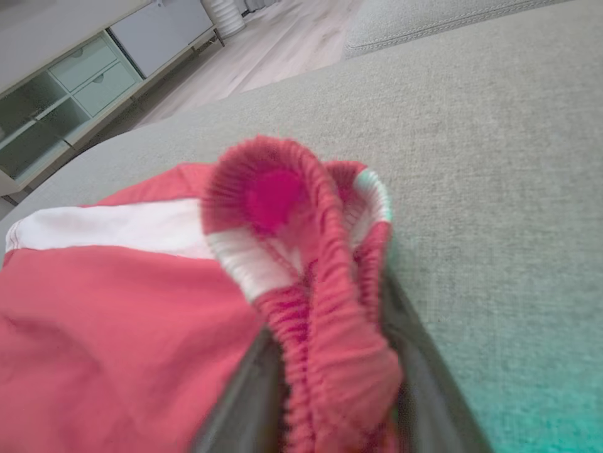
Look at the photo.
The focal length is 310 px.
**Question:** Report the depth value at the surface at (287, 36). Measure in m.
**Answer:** About 2.169 meters from the camera.

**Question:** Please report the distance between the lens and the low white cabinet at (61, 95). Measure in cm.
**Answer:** Roughly 182.3 centimeters.

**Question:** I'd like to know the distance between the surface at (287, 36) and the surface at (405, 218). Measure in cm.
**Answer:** 241.4 centimeters

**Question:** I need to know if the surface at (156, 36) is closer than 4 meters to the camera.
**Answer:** yep

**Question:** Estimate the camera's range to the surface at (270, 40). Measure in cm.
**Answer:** The camera is 228.9 centimeters from the surface at (270, 40).

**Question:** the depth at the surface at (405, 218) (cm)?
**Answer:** 11.3 centimeters from the camera.

